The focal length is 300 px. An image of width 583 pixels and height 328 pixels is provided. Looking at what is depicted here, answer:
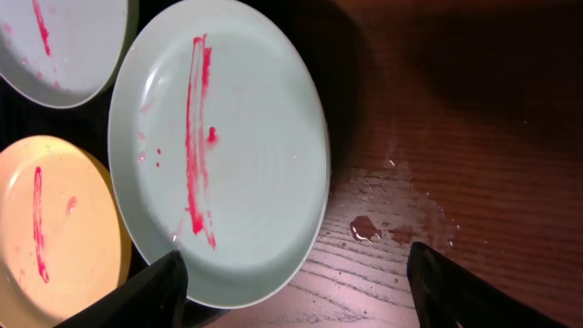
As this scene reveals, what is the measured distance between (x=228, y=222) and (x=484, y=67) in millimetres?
171

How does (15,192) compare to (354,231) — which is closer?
(354,231)

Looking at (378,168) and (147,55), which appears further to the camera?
(147,55)

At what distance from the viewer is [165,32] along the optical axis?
0.19m

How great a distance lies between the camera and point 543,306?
0.15 meters

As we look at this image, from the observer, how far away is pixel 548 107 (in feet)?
0.47

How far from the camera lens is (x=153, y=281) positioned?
7.5 cm

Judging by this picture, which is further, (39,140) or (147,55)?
(39,140)

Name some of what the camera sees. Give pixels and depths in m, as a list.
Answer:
- yellow plate [55, 229]: 0.271 m

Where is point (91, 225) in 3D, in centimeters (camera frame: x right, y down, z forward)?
(-17.1, 5.5, 25.5)

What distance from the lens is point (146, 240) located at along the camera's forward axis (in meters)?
0.22

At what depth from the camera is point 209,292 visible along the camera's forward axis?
18.8cm

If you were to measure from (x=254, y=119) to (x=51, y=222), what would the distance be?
23.7 cm

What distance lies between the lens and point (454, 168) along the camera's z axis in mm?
160

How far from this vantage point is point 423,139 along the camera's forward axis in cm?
16.4

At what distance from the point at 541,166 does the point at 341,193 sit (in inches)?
4.04

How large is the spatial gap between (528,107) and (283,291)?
0.18 metres

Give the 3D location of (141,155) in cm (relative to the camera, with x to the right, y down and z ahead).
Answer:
(-11.3, -0.6, 22.6)
